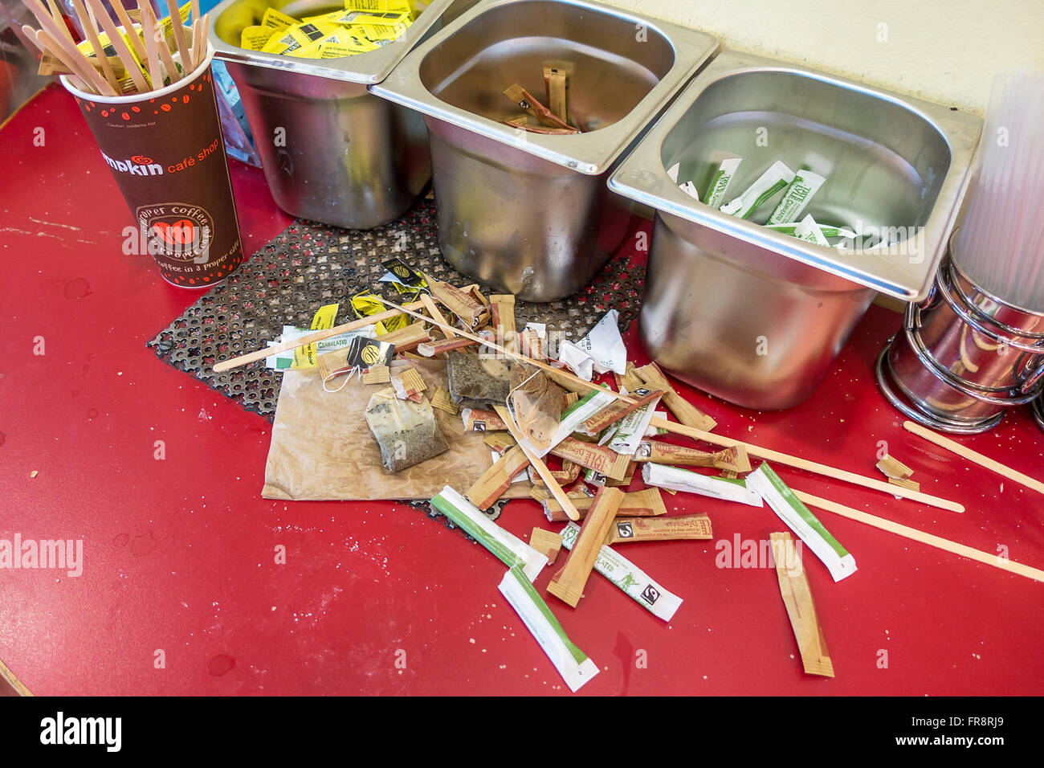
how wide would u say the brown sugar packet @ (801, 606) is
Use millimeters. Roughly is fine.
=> 13 mm
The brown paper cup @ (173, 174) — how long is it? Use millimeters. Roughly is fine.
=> 102 mm
